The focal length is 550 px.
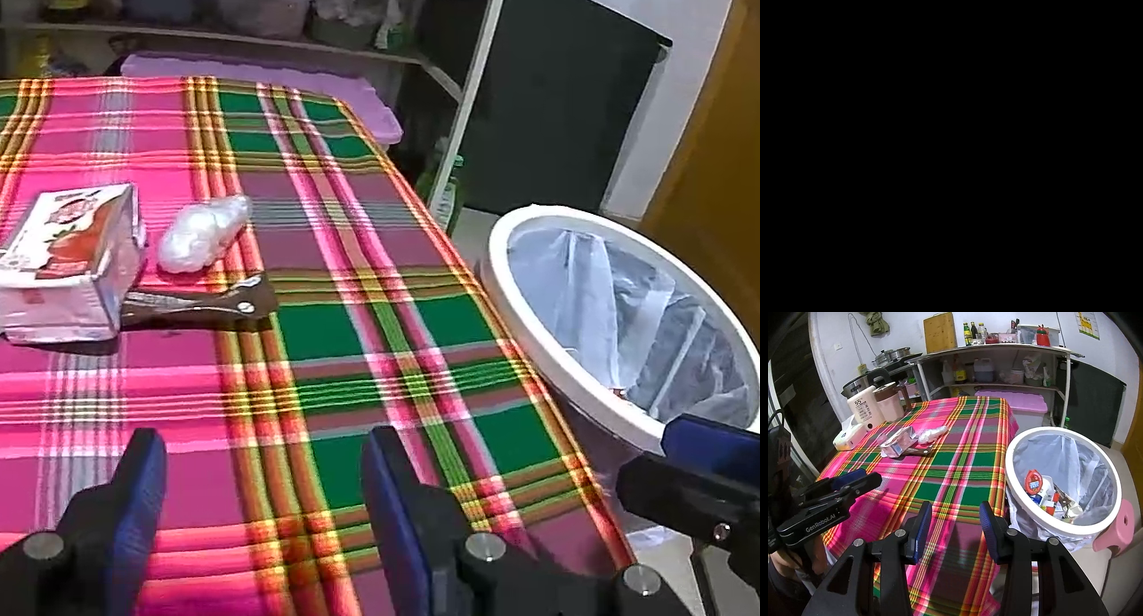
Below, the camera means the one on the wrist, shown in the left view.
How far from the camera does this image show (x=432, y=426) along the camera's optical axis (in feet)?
0.754

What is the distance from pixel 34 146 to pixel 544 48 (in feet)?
4.181

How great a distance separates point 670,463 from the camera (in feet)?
0.461

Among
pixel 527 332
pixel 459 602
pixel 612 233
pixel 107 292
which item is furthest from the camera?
pixel 612 233

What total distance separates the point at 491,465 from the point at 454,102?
98.5 cm

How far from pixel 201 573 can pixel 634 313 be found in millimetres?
417

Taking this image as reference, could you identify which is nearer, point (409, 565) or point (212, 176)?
point (409, 565)

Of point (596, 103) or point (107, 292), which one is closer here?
point (107, 292)

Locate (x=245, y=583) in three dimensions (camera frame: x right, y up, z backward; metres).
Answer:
(-0.039, -0.088, -0.155)

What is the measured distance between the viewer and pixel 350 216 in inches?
13.21

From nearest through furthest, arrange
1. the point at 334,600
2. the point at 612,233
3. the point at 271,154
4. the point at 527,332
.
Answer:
the point at 334,600 < the point at 527,332 < the point at 271,154 < the point at 612,233

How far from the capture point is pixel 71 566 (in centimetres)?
6.5

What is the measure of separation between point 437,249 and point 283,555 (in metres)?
0.216

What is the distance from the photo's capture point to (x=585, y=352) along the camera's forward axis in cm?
47.6

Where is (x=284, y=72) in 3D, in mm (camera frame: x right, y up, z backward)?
(-188, 504, -1085)

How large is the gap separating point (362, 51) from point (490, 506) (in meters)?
1.148

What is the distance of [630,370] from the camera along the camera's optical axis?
1.517 feet

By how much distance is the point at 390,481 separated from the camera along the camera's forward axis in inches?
3.94

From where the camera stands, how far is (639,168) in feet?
5.035

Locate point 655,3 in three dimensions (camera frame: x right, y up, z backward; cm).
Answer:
(88.2, 88.2, -131.9)

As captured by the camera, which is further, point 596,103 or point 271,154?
point 596,103

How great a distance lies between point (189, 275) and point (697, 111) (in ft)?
5.475

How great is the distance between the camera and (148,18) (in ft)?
3.234
